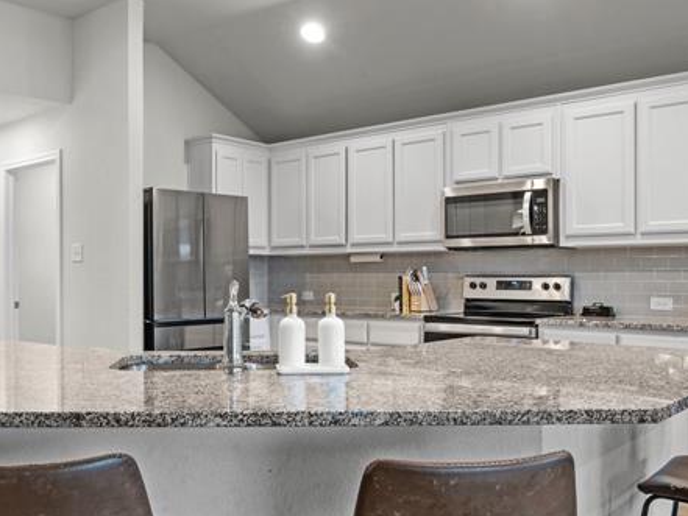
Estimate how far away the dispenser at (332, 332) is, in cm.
197.1
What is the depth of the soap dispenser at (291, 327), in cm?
205.5
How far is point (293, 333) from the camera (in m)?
2.017
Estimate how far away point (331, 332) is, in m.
1.935
